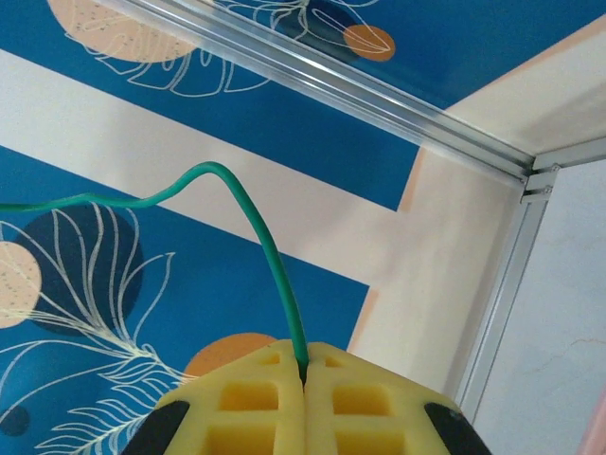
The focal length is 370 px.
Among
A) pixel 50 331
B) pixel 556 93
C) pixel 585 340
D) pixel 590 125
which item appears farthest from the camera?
pixel 50 331

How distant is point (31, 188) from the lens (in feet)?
1.45

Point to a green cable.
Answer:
[258,216]

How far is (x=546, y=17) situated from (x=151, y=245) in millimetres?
456

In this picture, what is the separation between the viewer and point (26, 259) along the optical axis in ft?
1.44

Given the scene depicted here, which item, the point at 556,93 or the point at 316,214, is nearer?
the point at 556,93

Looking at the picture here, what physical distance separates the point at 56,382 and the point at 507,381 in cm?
51.2

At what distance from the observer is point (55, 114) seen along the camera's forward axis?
446mm

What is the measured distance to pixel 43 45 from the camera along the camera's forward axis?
1.460 feet

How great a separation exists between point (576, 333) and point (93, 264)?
1.698ft

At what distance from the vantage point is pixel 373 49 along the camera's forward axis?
16.27 inches

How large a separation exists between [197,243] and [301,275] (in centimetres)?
13.9

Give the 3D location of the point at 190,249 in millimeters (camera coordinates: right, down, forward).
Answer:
(-139, 28, 467)

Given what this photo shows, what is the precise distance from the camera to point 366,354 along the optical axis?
1.641 ft

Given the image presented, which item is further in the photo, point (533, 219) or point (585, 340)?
point (533, 219)

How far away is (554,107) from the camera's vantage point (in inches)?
15.31

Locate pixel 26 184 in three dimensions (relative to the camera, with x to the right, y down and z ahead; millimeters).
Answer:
(-327, -51, 440)

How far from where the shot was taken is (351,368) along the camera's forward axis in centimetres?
7.6
